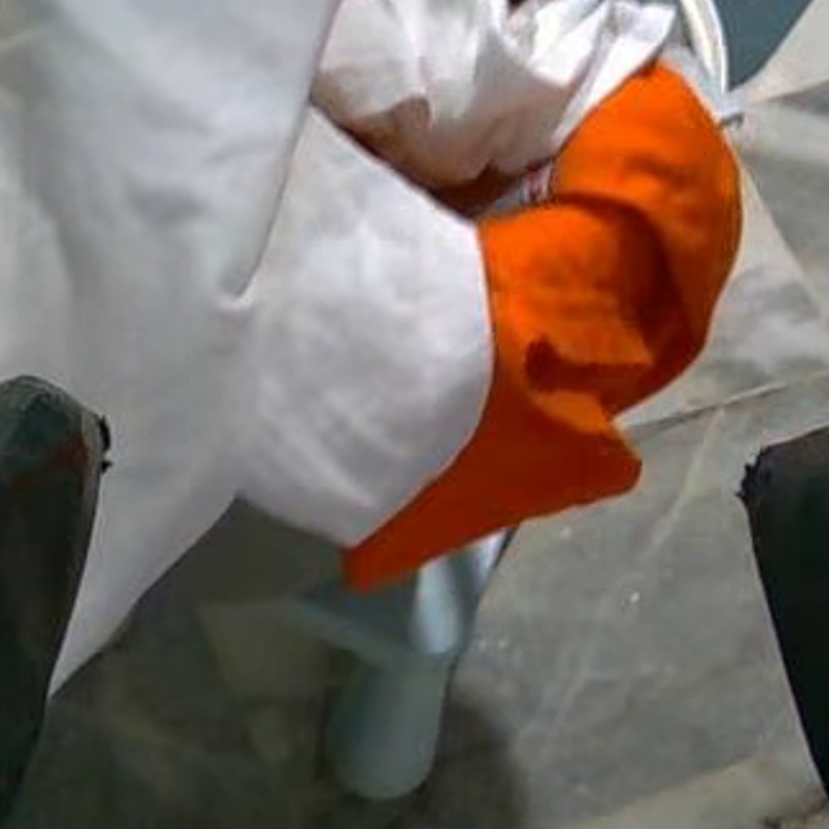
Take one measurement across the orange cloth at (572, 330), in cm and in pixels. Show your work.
True size ≈ 15.2 cm
Endpoints: (492, 531), (674, 78)
Size in the image = √((674 - 492)² + (531 - 78)²) = 488 px
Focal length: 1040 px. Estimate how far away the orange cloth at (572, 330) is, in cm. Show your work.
Distance from the camera = focal length · true size / size in the image = 1040 · 15.2 / 488 = 32.4 cm
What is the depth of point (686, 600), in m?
0.881
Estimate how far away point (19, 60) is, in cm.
26.1
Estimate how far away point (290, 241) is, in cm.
26.6
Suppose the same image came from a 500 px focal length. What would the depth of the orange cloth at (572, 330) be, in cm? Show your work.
Distance from the camera = focal length · true size / size in the image = 500 · 15.2 / 488 = 15.6 cm
